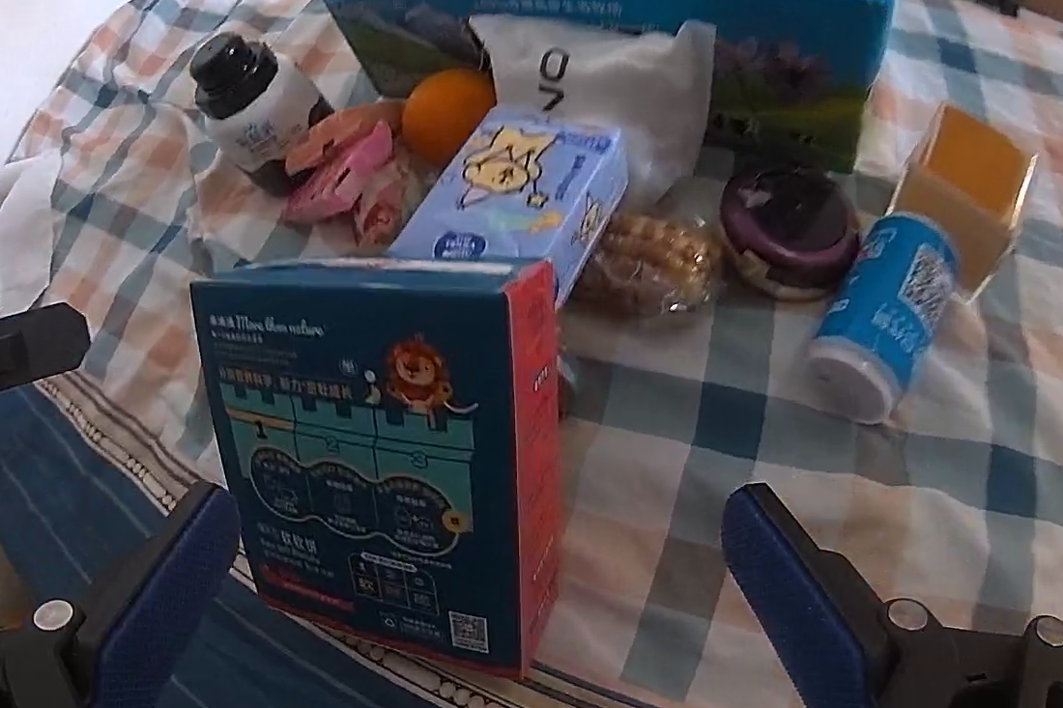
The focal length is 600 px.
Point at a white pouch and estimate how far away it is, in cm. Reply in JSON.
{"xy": [600, 85], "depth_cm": 25.1}
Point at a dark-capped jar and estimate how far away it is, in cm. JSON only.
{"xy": [255, 108], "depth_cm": 35.6}
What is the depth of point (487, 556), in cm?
19.2
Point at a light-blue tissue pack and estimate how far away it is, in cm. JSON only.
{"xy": [522, 200], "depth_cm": 24.4}
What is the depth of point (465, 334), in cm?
17.4
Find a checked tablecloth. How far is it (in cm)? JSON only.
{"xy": [966, 482], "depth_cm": 18.6}
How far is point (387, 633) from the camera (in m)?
0.218
